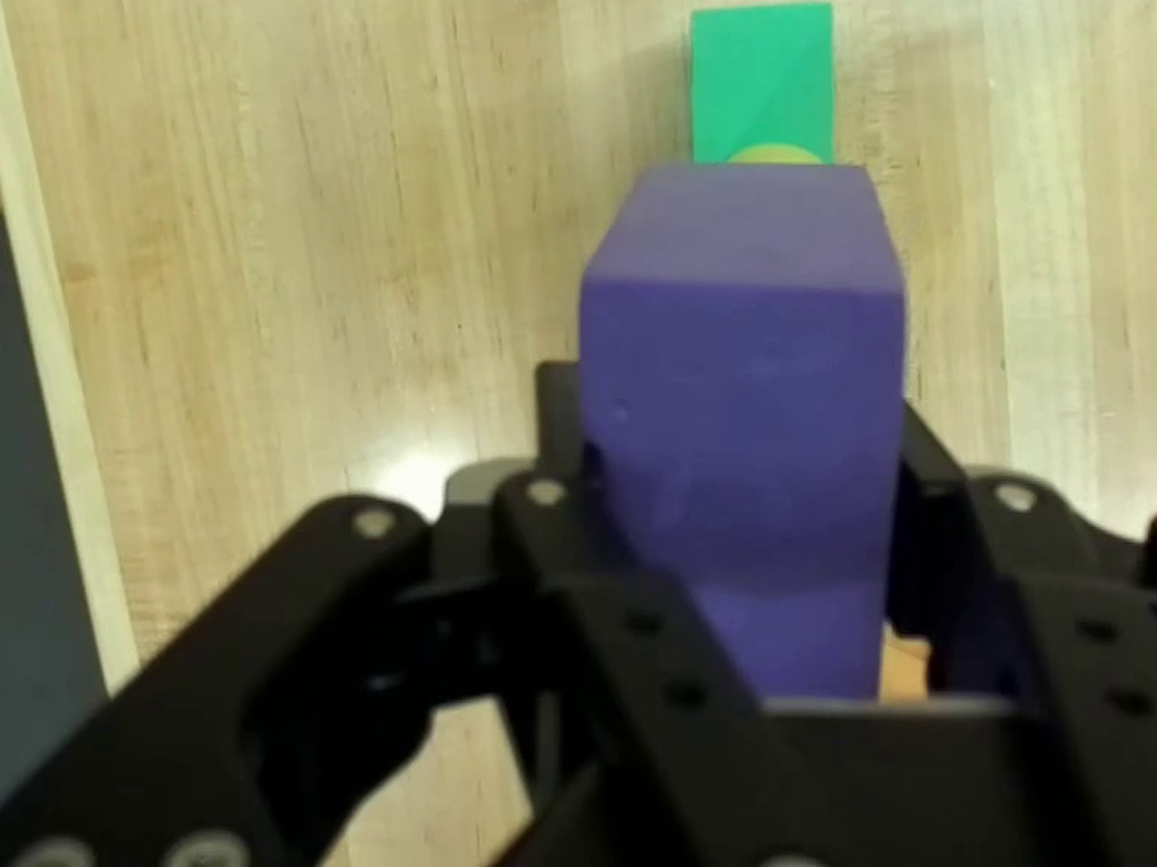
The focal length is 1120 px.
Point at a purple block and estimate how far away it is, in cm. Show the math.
Position in the image: (745, 287)
Endpoints: (586, 431), (900, 431)
Size in pixels = 900 − 586 = 314 px
Physical size ≈ 3.7 cm
Depth = focal length × physical size / size in pixels = 1120 × 3.7 / 314 = 13.2 cm
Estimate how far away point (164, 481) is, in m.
0.456
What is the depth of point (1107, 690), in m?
0.088
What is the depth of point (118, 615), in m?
0.474
